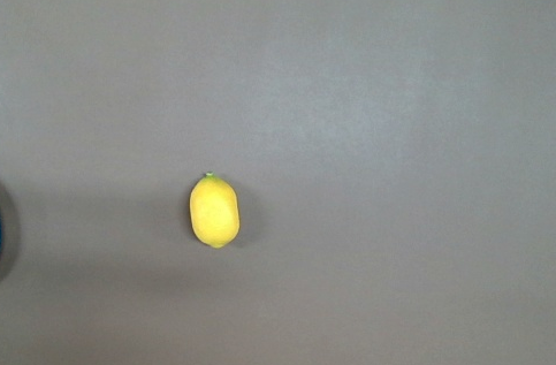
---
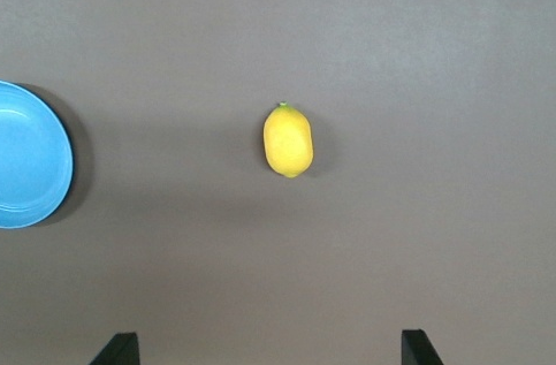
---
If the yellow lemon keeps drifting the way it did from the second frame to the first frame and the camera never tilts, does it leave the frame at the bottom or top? bottom
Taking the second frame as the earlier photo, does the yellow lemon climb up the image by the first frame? no
